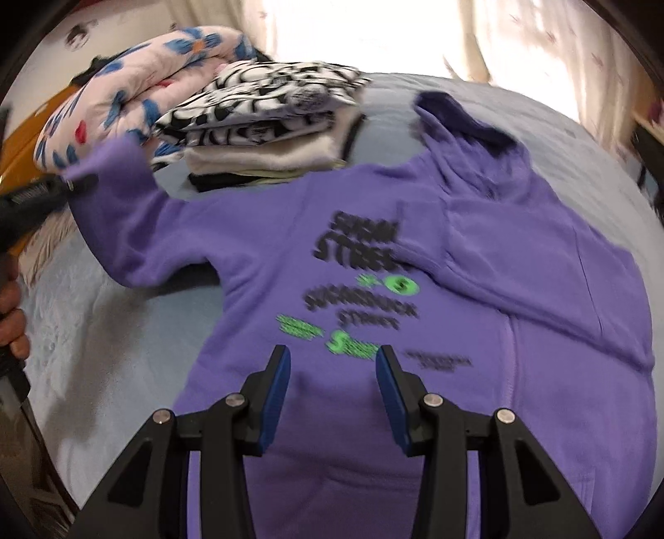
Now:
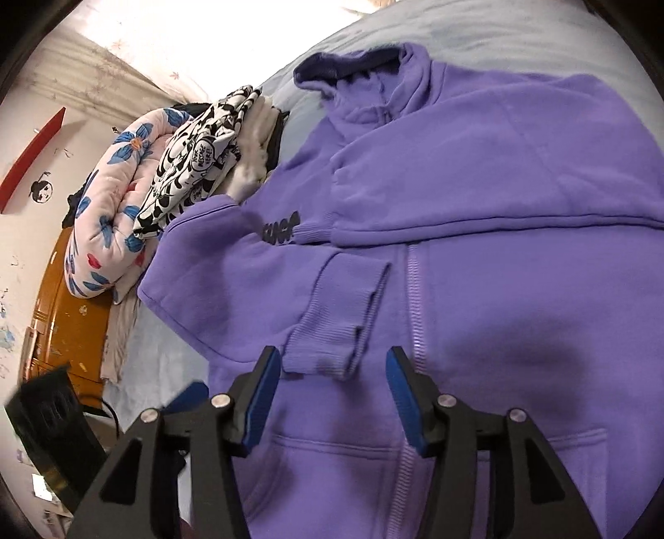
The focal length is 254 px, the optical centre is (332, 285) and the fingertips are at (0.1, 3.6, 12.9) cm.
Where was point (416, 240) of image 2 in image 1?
[507, 311]
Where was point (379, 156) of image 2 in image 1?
[491, 226]
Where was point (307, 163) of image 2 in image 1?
[404, 182]
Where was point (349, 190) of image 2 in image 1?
[463, 239]
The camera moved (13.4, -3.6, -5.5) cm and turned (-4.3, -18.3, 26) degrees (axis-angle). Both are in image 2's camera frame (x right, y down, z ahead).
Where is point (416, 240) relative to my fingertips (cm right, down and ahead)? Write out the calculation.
In image 1: (507, 311)
Lens distortion: too large to triangulate
Estimated depth ~ 17.4 cm
Right of the camera ~ 6.0 cm
Down from the camera ~ -3.2 cm
From the fingertips = (right, down, depth) - fingertips = (6.0, -3.2, 17.4) - (0.1, 3.6, 12.9) = (5.9, -6.8, 4.5) cm
Would closing now pinch that exact spot? no
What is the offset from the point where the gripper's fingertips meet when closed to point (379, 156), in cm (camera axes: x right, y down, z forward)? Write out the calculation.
In image 1: (491, 226)
Lens distortion: too large to triangulate
Estimated depth ~ 21.1 cm
Right of the camera ~ 4.3 cm
Down from the camera ~ -12.0 cm
From the fingertips = (right, down, depth) - fingertips = (4.3, -12.0, 21.1) - (0.1, 3.6, 12.9) = (4.2, -15.6, 8.2) cm
Would closing now pinch that exact spot? no
